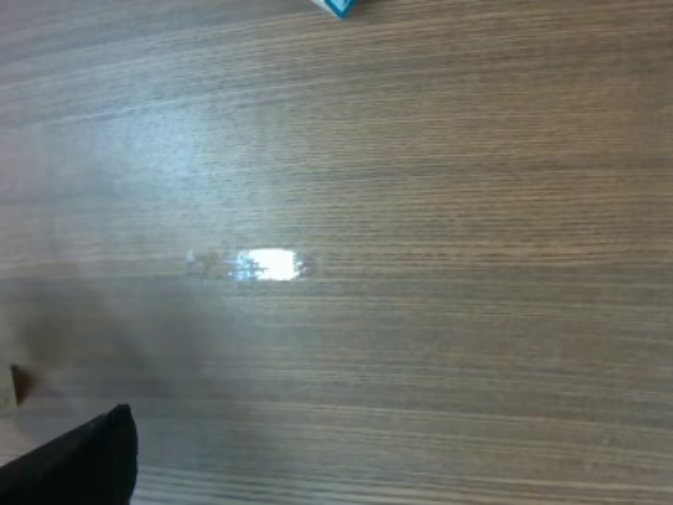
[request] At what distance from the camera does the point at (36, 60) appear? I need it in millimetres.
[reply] 415 millimetres from the camera.
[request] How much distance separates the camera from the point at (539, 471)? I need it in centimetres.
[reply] 31.1 centimetres from the camera.
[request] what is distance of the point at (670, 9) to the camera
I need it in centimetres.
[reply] 27.7 centimetres.
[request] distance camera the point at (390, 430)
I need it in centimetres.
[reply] The camera is 34.0 centimetres from the point at (390, 430).
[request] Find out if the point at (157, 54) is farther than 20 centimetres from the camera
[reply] Yes
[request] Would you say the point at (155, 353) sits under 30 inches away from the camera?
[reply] Yes
